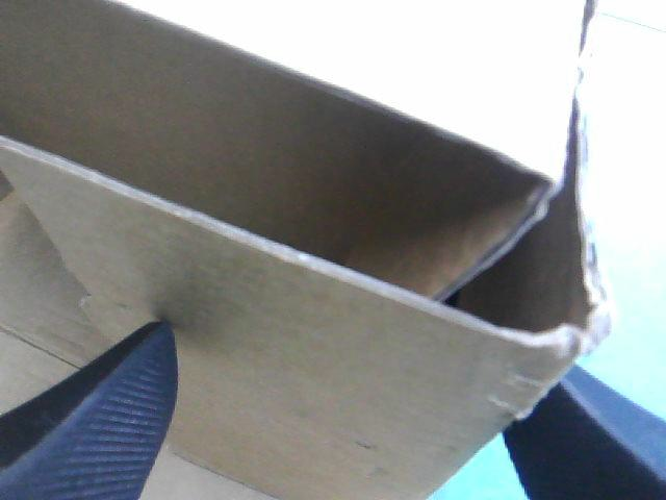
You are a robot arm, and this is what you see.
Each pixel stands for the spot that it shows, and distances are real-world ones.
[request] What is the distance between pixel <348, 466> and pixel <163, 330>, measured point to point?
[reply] 0.071 meters.
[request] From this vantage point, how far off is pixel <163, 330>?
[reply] 0.112 meters.
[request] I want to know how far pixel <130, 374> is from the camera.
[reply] 0.096 meters.
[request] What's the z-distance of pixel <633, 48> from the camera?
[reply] 0.419 meters.
